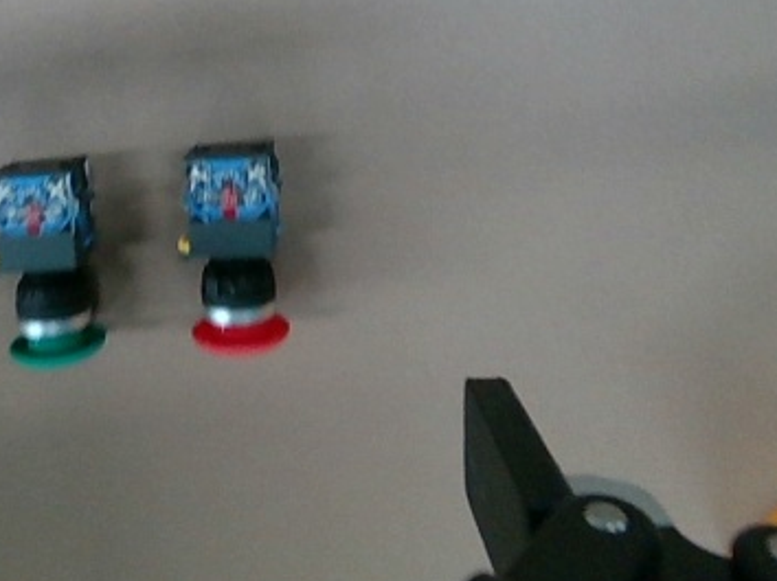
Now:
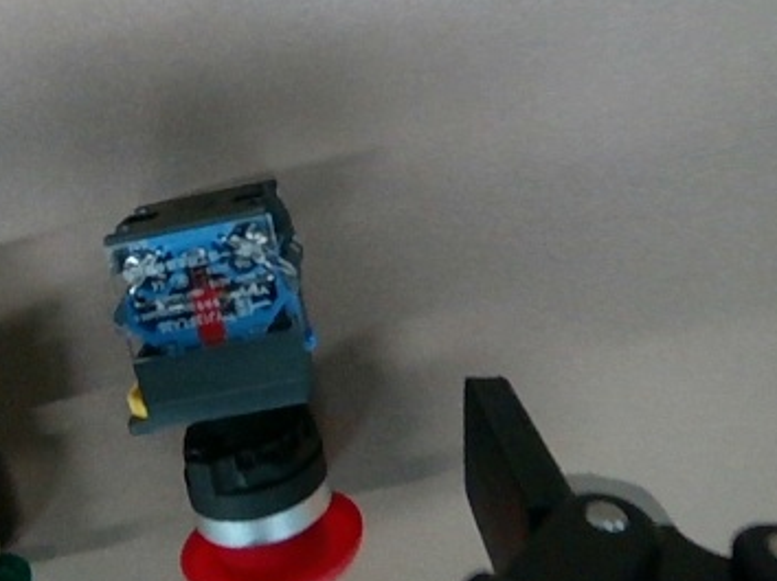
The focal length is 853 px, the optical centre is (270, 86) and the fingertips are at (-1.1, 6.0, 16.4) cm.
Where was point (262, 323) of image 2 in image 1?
[255, 213]
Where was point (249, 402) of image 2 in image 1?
[241, 252]
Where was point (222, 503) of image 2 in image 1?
[220, 300]
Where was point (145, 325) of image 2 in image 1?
[196, 205]
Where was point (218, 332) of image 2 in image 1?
[233, 214]
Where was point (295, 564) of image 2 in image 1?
[251, 337]
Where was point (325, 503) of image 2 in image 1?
[271, 313]
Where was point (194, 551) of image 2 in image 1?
[199, 327]
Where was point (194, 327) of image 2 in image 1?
[221, 210]
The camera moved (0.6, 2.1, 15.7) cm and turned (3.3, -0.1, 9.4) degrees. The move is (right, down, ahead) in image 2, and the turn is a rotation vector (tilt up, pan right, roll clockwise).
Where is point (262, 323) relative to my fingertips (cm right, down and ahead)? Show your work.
Same point in image 1: (255, 213)
Lens distortion: small
Corrected for the turn = (255, 213) rotated by (-3.3, 0.1, -9.4) degrees = (282, 264)
Parallax in y = 264 - 323 = -59 px
Pixels from centre = 264 - 86 = 178 px
Depth = (focal length × move down - pixels from centre × move ahead) / parallax = (853 × 2.1 - 178 × 15.7) / (-59) = (1791.3 - 2794.6) / (-59) = -1003.3 / (-59) = 17.0 cm
Right of the camera = (x - centre x) × depth / focal length = (262 - 270) × 17.0 / 853 = -0.2 cm
Down from the camera = (y - centre y) × depth / focal length = (323 - 86) × 17.0 / 853 = 4.7 cm
Offset = (right, down, depth) - fingertips = (-0.2, 4.7, 17.0) - (-1.1, 6.0, 16.4) = (0.9, -1.3, 0.6) cm
Between the fingers? maybe
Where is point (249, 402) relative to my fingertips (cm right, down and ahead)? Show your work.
Same point in image 1: (241, 252)
Lens distortion: small
Corrected for the turn = (241, 252) rotated by (-3.3, 0.1, -9.4) degrees = (274, 306)
Parallax in y = 306 - 402 = -96 px
Pixels from centre = 306 - 86 = 220 px
Depth = (focal length × move down - pixels from centre × move ahead) / parallax = (853 × 2.1 - 220 × 15.7) / (-96) = (1791.3 - 3454) / (-96) = -1662.7 / (-96) = 17.3 cm
Right of the camera = (x - centre x) × depth / focal length = (249 - 270) × 17.3 / 853 = -0.4 cm
Down from the camera = (y - centre y) × depth / focal length = (402 - 86) × 17.3 / 853 = 6.4 cm
Offset = (right, down, depth) - fingertips = (-0.4, 6.4, 17.3) - (-1.1, 6.0, 16.4) = (0.7, 0.4, 0.9) cm
Between the fingers? maybe
